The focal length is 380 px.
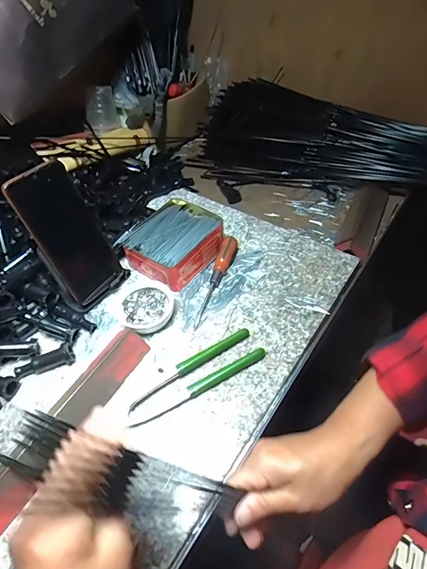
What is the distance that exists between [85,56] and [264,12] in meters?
0.333

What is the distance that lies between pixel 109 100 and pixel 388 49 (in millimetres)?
520

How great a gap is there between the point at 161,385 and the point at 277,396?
0.129 meters

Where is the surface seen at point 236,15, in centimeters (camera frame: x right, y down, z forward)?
(4.4, -52.0, 73.7)

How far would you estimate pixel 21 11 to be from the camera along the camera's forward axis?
513 millimetres

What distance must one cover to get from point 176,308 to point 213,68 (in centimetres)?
60.1

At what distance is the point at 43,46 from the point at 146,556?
2.094 ft

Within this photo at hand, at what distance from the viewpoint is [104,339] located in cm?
47.6

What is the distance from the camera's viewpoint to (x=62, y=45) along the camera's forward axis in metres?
0.562

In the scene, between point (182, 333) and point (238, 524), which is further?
point (182, 333)

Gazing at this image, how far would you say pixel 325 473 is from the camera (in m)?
0.317

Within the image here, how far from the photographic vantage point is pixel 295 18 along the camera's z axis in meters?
0.639

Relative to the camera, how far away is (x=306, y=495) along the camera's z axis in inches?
12.33

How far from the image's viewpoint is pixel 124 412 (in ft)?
1.330

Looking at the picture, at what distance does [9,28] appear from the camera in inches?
20.13

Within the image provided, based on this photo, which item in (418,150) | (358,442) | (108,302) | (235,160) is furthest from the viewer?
(235,160)

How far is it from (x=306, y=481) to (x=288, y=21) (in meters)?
0.709

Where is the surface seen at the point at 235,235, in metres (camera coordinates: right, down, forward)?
(0.034, -0.076, 0.596)

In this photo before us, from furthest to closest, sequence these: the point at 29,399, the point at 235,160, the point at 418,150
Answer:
the point at 235,160 > the point at 418,150 > the point at 29,399

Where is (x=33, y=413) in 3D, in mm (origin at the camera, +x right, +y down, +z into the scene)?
(-198, 142, 421)

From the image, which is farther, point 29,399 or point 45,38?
point 45,38

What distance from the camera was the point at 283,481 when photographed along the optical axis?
0.316 meters

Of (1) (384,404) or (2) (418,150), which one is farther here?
(2) (418,150)
